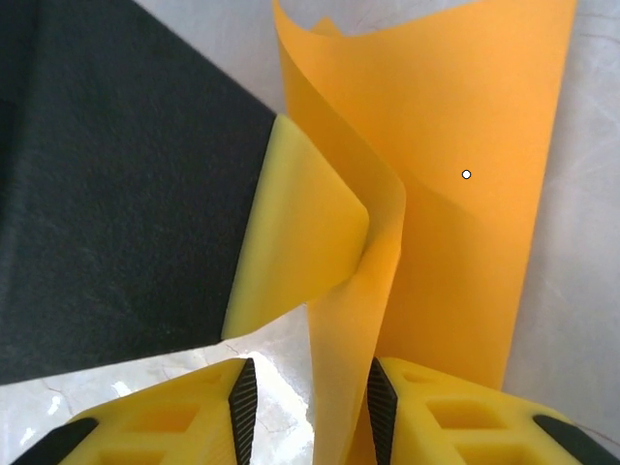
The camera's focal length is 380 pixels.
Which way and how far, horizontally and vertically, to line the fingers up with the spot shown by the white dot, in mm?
right by 38 and up by 44
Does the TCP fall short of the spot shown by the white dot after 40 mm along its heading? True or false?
false
